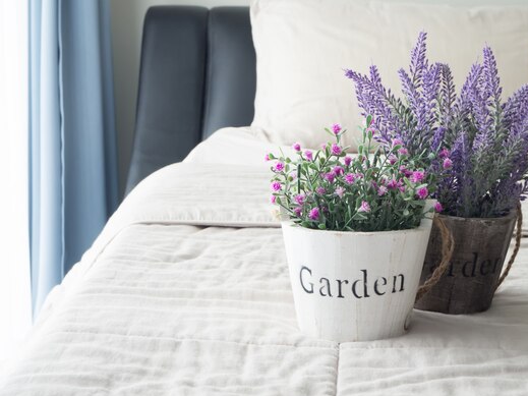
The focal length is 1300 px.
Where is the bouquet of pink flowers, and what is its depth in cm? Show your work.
Position in the image: (357, 185)
Edges: (272, 185), (451, 167)
Span in pixels = √((451 − 272)² + (185 − 167)²) = 180 px
Actual span ≈ 15.1 cm
Depth = focal length × actual span / span in pixels = 1300 × 15.1 / 180 = 109.1 cm
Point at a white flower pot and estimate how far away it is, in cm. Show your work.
Position in the image: (354, 280)
Edges: (292, 284), (419, 276)
Span in pixels = √((419 − 292)² + (284 − 276)²) = 127 px
Actual span ≈ 10.7 cm
Depth = focal length × actual span / span in pixels = 1300 × 10.7 / 127 = 109.5 cm
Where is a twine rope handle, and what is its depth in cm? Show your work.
Position in the image: (445, 260)
Edges: (416, 301), (448, 228)
Span in pixels = √((448 − 416)² + (301 − 228)²) = 80 px
Actual span ≈ 6.9 cm
Depth = focal length × actual span / span in pixels = 1300 × 6.9 / 80 = 112.1 cm
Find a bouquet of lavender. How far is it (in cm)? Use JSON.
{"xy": [468, 130], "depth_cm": 116.1}
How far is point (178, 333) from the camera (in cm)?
110.4
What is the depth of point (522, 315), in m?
1.169
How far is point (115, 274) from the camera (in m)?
1.248
